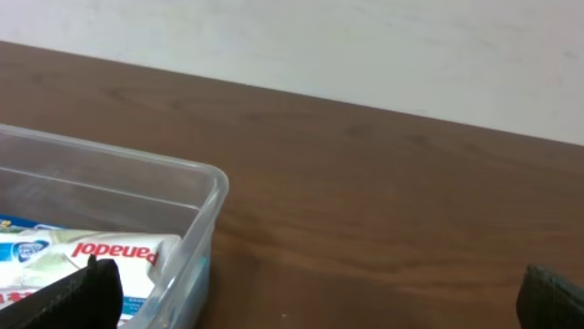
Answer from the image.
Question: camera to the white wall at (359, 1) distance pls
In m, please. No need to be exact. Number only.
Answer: 0.53

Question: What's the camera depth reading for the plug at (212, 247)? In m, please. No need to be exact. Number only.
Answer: not visible

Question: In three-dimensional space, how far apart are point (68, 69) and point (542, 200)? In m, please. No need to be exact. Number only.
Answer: 0.66

